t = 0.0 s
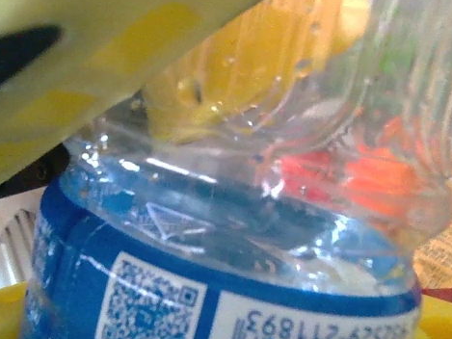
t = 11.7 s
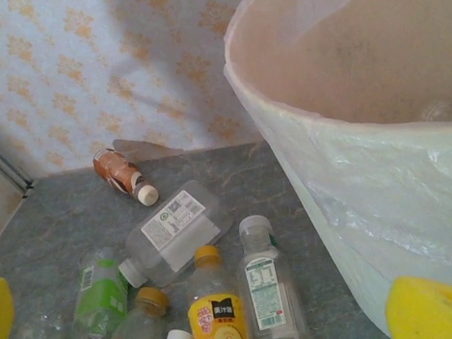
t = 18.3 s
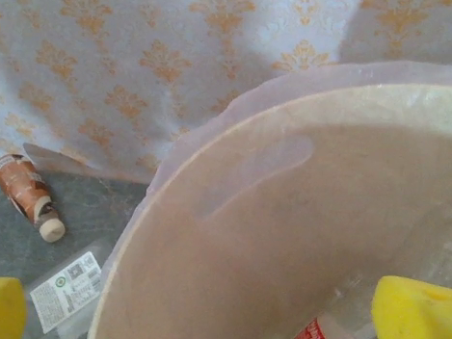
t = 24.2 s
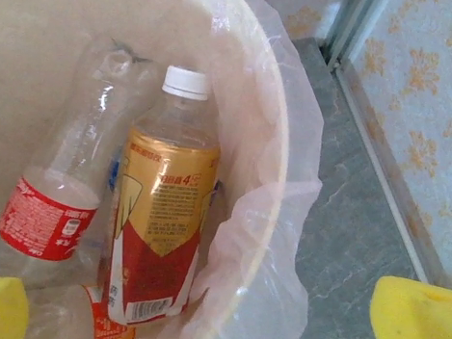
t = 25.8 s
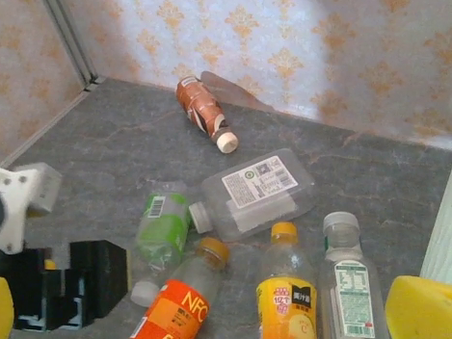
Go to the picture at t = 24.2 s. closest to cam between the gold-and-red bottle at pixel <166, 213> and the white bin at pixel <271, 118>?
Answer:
The white bin.
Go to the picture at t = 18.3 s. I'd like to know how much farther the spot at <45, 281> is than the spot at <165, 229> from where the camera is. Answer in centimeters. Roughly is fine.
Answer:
About 25 centimetres.
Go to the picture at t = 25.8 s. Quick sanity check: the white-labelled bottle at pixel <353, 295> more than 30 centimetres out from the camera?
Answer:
Yes.
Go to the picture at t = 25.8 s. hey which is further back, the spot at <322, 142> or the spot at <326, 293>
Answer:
The spot at <322, 142>.
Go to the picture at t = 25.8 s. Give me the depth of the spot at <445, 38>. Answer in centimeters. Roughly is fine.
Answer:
About 46 centimetres.
